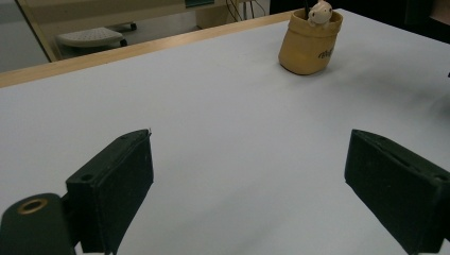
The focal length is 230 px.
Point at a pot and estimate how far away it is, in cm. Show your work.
Location: (310, 44)
Edge pixels: (285, 32), (334, 48)
Size in pixels = √((334 - 285)² + (48 - 32)²) = 52 px
Real size ≈ 7.5 cm
Distance from the camera = focal length · real size / size in pixels = 230 · 7.5 / 52 = 33.2 cm
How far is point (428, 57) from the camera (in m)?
0.41
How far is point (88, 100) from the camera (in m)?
0.30
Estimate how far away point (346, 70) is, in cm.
37.2
